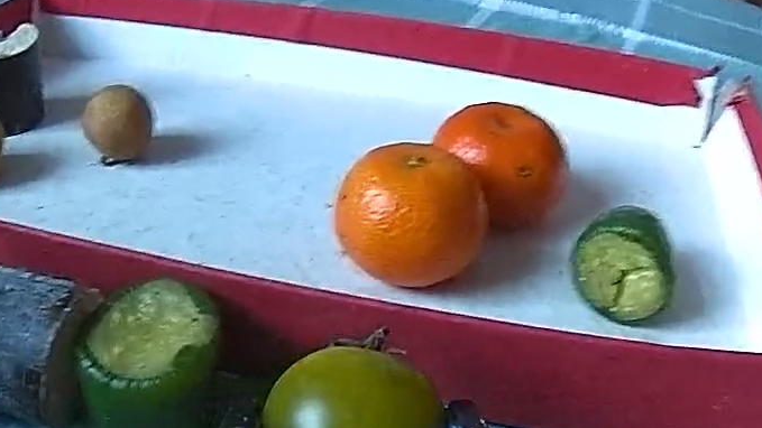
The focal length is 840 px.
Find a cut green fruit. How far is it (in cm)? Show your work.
Position in the image: (620, 254)
Edge pixels: (615, 209), (630, 322)
Size in pixels = √((630 - 615)² + (322 - 209)²) = 114 px
True size ≈ 3.2 cm
Depth = focal length × true size / size in pixels = 840 × 3.2 / 114 = 23.6 cm
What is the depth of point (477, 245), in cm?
23.5
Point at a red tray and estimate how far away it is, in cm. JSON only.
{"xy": [258, 92], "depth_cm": 34.9}
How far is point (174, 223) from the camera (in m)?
0.26
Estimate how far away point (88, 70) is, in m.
0.36
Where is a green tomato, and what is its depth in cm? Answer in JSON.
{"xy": [351, 421], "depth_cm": 12.1}
